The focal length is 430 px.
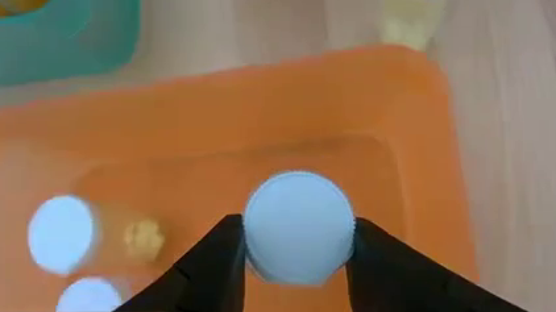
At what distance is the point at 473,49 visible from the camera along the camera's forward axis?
198mm

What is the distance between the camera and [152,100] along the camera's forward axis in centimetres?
15.6

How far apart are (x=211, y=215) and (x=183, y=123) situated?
0.162ft

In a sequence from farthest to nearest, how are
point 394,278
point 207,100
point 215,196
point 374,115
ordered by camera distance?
point 215,196 → point 374,115 → point 207,100 → point 394,278

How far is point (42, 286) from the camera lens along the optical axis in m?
0.206

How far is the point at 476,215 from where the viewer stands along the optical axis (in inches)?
7.11

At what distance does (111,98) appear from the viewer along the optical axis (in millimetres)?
153

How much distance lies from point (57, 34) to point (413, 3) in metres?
0.147

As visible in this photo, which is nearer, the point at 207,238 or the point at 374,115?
the point at 207,238

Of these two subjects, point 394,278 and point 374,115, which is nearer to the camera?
point 394,278

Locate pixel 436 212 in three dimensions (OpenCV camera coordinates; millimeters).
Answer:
(67, 24, 183)

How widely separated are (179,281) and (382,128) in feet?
0.460

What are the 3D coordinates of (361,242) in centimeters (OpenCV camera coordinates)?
(1.8, 1.8, 9.0)

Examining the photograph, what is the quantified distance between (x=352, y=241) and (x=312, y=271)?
0.037 feet

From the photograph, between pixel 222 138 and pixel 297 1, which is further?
pixel 297 1

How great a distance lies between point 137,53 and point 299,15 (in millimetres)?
90

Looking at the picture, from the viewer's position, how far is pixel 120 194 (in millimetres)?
213

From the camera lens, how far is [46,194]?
8.51 inches

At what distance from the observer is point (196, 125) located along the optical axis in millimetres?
180

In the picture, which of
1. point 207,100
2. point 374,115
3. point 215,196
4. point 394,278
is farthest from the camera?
point 215,196

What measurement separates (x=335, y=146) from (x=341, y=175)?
1.4cm

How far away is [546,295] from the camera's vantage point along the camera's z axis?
16.9 cm

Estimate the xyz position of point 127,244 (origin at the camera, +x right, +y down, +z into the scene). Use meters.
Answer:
(-0.064, 0.038, 0.178)
